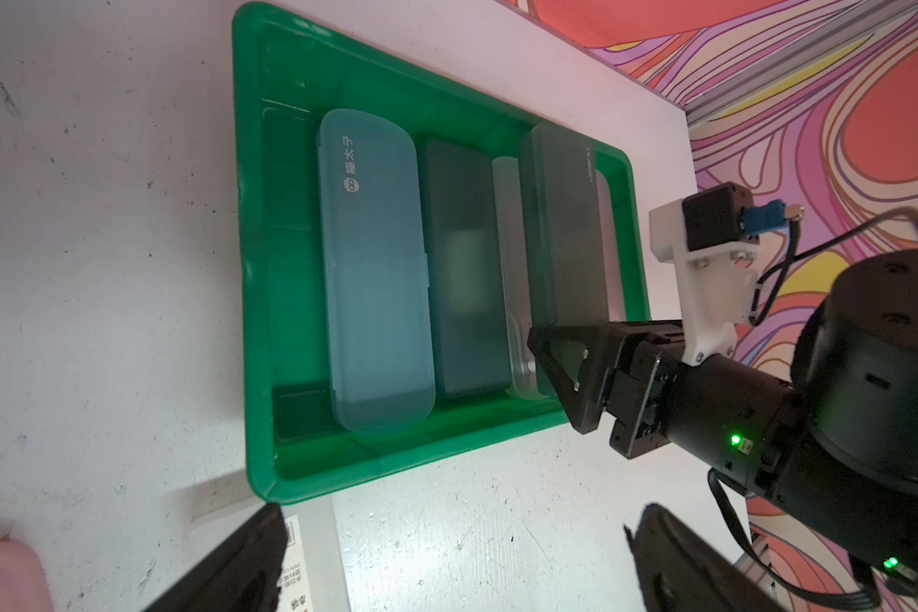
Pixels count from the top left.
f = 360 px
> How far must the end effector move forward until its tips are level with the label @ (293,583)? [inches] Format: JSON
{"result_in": 2}
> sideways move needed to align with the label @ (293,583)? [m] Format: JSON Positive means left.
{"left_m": 0.09}
